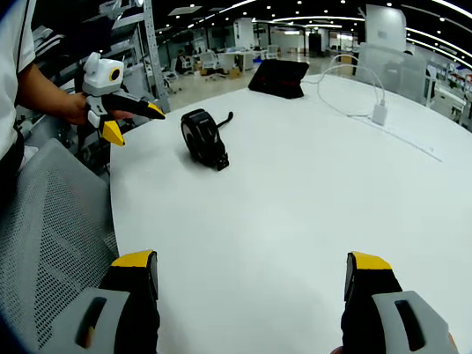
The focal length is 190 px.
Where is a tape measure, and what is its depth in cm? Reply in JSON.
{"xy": [202, 136], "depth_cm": 28.7}
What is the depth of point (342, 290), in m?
0.133
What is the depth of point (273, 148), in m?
0.335
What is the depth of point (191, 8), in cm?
394.3
